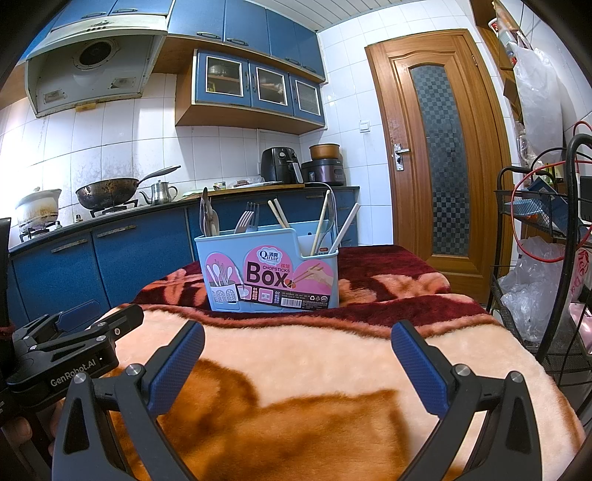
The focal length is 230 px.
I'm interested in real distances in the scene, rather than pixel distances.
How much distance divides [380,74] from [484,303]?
1693 mm

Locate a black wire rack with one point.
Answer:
(572, 209)

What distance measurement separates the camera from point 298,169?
132.9 cm

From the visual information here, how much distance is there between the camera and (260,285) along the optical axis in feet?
0.94

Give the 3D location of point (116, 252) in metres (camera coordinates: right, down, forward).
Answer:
(-0.619, -0.014, 0.598)

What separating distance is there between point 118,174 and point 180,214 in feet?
2.08

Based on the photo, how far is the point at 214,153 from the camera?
4.319ft

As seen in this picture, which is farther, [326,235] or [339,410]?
[326,235]

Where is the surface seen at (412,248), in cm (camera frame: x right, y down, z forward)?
(76.1, -5.2, 136.1)

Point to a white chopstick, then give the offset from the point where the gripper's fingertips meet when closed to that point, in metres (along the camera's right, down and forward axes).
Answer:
[345,228], offset (0.061, -0.072, 0.155)

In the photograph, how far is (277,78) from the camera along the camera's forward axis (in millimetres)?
1215

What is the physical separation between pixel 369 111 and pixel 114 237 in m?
1.69

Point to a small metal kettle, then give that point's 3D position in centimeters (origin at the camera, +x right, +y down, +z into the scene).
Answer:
[161,192], at (-73.1, -34.6, 103.6)

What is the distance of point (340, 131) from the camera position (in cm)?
156.0

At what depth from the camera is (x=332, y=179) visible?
4.940 feet

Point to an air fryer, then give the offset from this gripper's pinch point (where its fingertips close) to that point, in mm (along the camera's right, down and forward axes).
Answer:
(278, 169), offset (-117, -573, 1198)

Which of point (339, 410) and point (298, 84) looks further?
point (298, 84)

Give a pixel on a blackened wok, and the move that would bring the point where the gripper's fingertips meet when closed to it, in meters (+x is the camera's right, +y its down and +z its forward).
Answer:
[106,192], offset (-0.753, -0.289, 0.502)

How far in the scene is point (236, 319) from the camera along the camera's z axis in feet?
0.91

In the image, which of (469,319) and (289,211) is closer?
(469,319)

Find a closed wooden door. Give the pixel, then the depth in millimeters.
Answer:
[437,155], 1100 millimeters

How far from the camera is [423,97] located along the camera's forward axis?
3.315ft

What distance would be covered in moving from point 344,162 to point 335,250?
1.56 m
